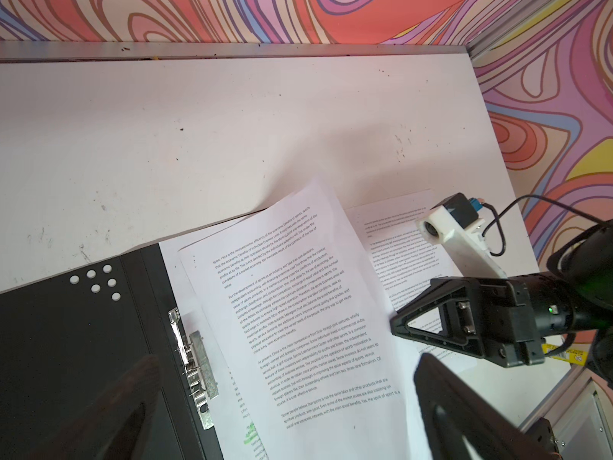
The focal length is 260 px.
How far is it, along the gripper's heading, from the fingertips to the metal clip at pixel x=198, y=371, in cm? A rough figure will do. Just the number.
13

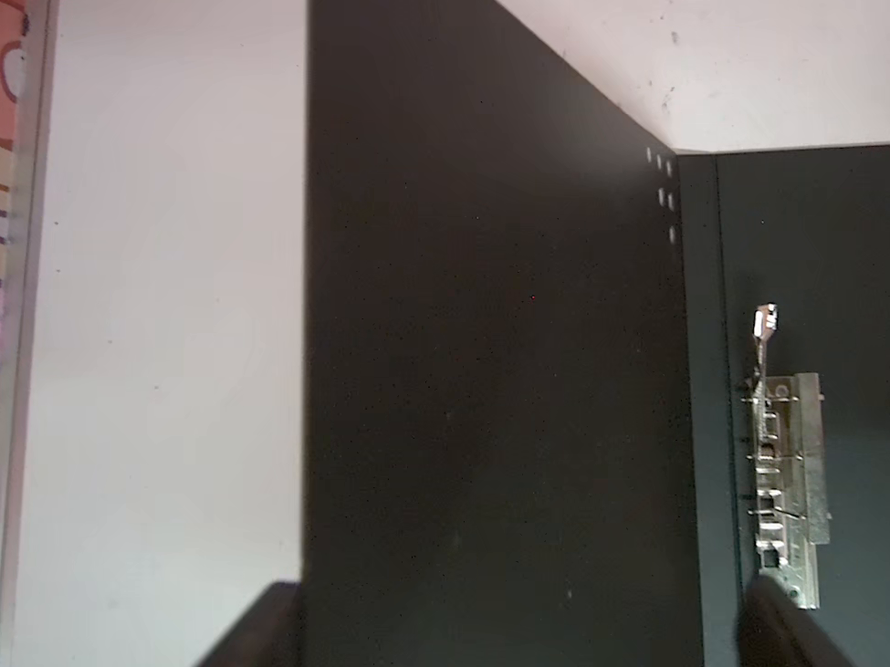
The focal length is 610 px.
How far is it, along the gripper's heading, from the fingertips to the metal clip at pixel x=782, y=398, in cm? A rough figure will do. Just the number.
17

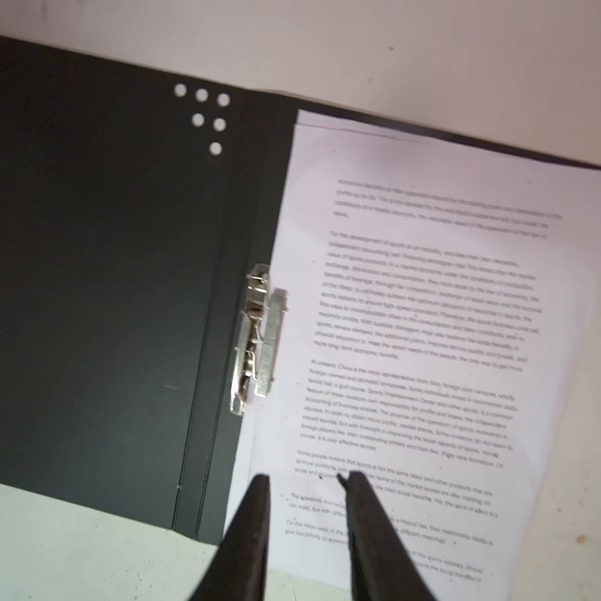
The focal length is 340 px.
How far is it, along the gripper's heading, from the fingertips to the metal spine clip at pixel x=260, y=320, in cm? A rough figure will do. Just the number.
14

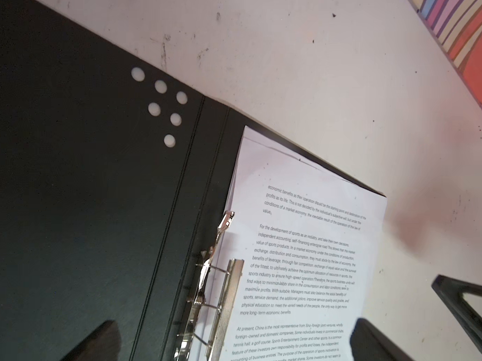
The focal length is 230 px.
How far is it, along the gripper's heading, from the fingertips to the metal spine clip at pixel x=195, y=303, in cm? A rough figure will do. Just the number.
6

